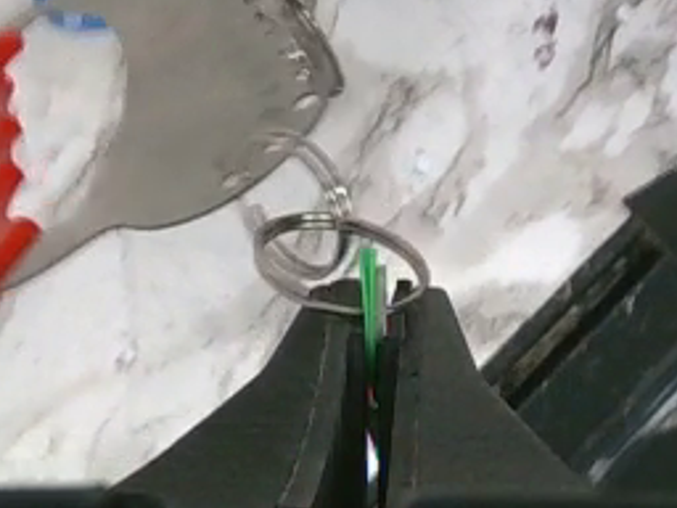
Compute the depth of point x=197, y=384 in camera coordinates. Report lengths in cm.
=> Depth: 35.6 centimeters.
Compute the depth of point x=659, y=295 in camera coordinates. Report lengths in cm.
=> Depth: 43.3 centimeters.
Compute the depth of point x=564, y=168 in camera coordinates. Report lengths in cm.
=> Depth: 38.2 centimeters.
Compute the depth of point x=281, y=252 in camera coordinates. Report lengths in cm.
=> Depth: 34.7 centimeters.
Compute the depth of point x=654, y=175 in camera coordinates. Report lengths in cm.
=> Depth: 40.2 centimeters.
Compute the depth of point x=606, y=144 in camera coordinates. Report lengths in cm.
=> Depth: 38.6 centimeters.
